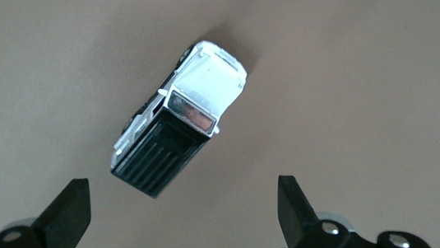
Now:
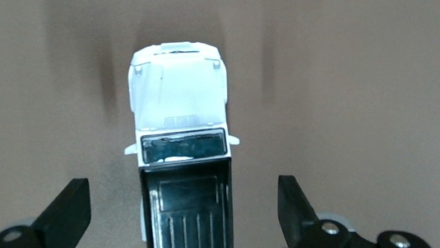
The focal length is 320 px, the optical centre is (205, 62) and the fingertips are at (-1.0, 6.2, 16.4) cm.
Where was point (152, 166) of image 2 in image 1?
[169, 110]
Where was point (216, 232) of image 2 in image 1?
[170, 167]
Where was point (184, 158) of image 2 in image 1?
[187, 119]
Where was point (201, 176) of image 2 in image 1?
[188, 135]
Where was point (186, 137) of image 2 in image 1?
[195, 108]
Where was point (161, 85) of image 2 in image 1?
[205, 73]
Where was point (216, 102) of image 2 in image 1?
[224, 104]
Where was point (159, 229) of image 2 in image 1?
[145, 144]
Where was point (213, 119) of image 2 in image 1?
[215, 110]
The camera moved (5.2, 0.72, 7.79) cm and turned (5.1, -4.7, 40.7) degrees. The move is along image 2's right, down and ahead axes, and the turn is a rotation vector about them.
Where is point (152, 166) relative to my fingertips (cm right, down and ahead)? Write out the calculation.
Same point in image 1: (169, 110)
Lens distortion: small
Without the rotation = (169, 110) rotated by (-5.1, 4.7, -40.7) degrees = (243, 140)
Shift in x = 243 - 152 = 91 px
Pixels from centre = 243 - 205 = 38 px
Depth = (focal length × move right - pixels from centre × move ahead) / shift = (320 × 5.2 - 38 × 7.79) / 91 = (1664 - 296.02) / 91 = 1367.98 / 91 = 15.0 cm
Right of the camera = (x - centre x) × depth / focal length = (152 - 205) × 15.0 / 320 = -2.5 cm
Down from the camera = (y - centre y) × depth / focal length = (166 - 62) × 15.0 / 320 = 4.9 cm
Offset = (right, down, depth) - fingertips = (-2.5, 4.9, 15.0) - (-1.0, 6.2, 16.4) = (-1.5, -1.3, -1.4) cm
Between the fingers? maybe
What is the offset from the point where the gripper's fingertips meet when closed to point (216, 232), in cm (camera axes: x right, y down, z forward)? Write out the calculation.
Same point in image 1: (170, 167)
Lens distortion: small
Without the rotation = (170, 167) rotated by (-5.1, 4.7, -40.7) degrees = (283, 186)
Shift in x = 283 - 216 = 67 px
Pixels from centre = 283 - 205 = 78 px
Depth = (focal length × move right - pixels from centre × move ahead) / shift = (320 × 5.2 - 78 × 7.79) / 67 = (1664 - 607.62) / 67 = 1056.38 / 67 = 15.8 cm
Right of the camera = (x - centre x) × depth / focal length = (216 - 205) × 15.8 / 320 = 0.5 cm
Down from the camera = (y - centre y) × depth / focal length = (232 - 62) × 15.8 / 320 = 8.4 cm
Offset = (right, down, depth) - fingertips = (0.5, 8.4, 15.8) - (-1.0, 6.2, 16.4) = (1.5, 2.2, -0.6) cm
Between the fingers? no
